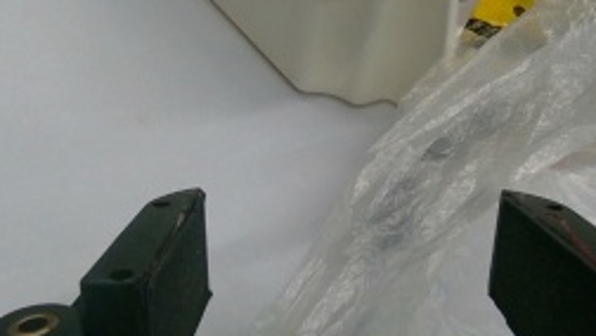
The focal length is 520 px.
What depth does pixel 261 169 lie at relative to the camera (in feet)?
0.54

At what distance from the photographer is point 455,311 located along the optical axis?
0.428 feet

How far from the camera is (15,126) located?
0.535 ft

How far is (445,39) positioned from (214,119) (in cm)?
7.9

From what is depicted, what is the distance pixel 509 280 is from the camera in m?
0.09

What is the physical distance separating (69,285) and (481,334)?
0.10m

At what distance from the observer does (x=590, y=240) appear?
7.7 centimetres

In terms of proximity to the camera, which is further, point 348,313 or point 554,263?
point 348,313

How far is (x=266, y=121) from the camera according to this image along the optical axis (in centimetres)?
18.0

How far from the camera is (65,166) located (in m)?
0.15

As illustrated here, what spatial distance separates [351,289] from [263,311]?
23 mm

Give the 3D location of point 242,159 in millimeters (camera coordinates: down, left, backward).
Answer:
(-2, 18, -165)

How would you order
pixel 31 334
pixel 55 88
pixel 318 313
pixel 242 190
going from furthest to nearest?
pixel 55 88
pixel 242 190
pixel 318 313
pixel 31 334

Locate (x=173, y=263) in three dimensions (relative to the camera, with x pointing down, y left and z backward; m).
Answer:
(0.015, 0.019, -0.079)

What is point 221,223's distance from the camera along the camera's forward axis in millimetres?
146

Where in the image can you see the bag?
(530, 152)

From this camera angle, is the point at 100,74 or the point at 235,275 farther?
the point at 100,74

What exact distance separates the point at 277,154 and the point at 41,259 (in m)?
0.08
